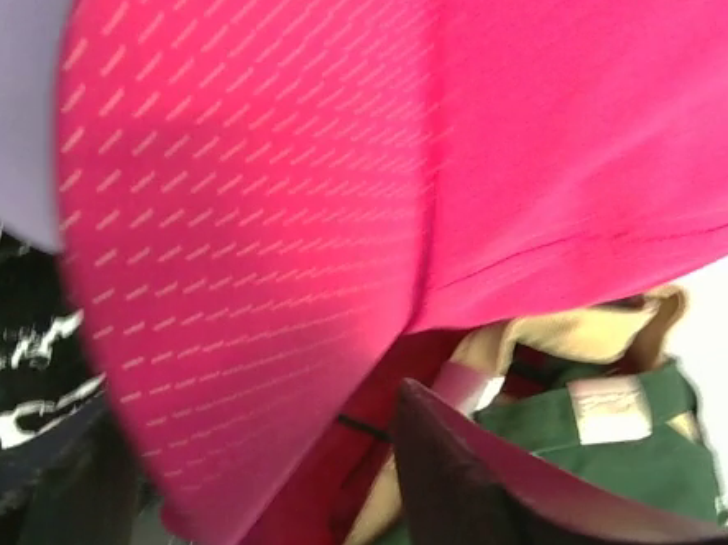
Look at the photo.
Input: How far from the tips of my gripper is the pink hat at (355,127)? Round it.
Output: 7 centimetres away.
